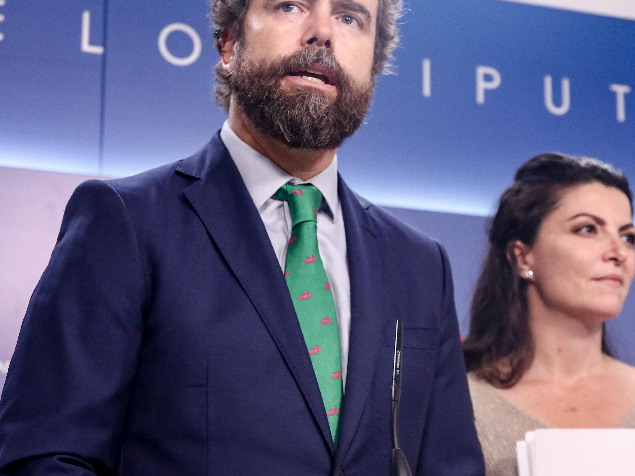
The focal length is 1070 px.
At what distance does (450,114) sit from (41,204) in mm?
1262

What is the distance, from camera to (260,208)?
6.55 feet

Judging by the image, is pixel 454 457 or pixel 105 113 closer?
pixel 454 457

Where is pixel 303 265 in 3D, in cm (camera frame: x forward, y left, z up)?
(193, 2, -5)

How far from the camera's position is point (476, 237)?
10.5 ft

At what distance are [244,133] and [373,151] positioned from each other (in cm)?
115

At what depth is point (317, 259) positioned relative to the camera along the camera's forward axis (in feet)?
6.40

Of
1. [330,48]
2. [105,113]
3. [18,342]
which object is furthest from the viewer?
[105,113]

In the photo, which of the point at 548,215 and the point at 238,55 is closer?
the point at 238,55

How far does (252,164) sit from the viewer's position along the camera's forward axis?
2033 millimetres

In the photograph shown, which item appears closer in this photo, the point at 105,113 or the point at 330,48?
the point at 330,48

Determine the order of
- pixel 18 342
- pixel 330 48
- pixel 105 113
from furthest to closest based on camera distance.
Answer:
pixel 105 113
pixel 330 48
pixel 18 342

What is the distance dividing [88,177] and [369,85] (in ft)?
3.47

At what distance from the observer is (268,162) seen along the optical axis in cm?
205

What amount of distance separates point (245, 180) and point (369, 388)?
19.0 inches

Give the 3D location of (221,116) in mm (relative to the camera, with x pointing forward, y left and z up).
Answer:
(3102, 276, 351)

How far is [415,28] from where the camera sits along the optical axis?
3.35 meters

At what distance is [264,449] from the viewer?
1713 mm

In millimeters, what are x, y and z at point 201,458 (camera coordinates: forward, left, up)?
(1692, 182, -347)

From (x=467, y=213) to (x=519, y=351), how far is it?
1.53ft

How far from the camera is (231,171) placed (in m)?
1.99

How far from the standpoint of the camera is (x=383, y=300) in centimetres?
196

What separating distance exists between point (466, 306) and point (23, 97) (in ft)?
4.49
